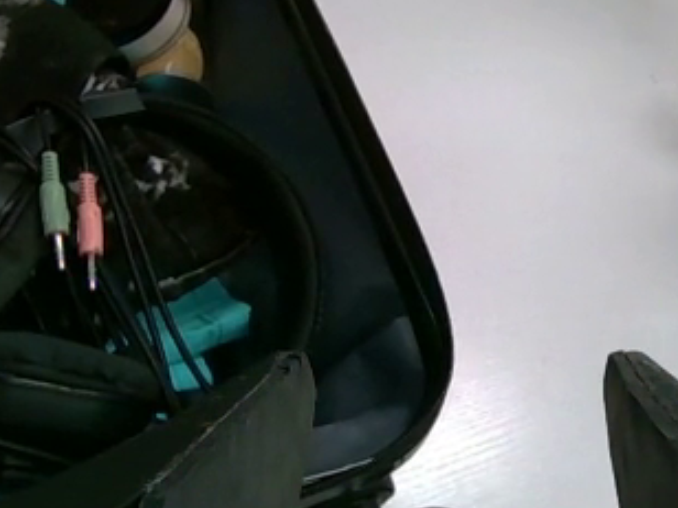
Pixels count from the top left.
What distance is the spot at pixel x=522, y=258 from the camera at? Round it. 57 cm
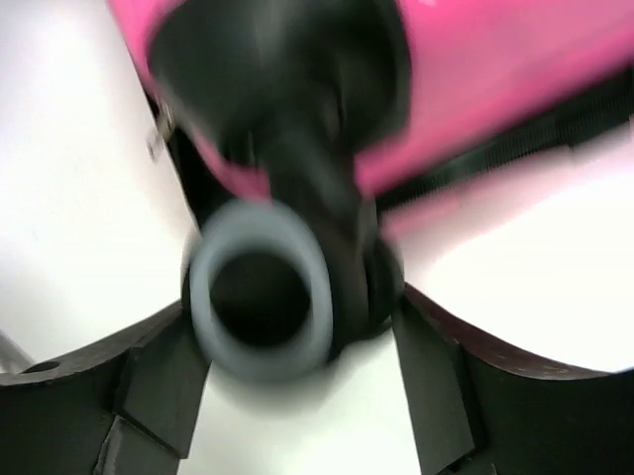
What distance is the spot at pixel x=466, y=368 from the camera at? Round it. 7 cm
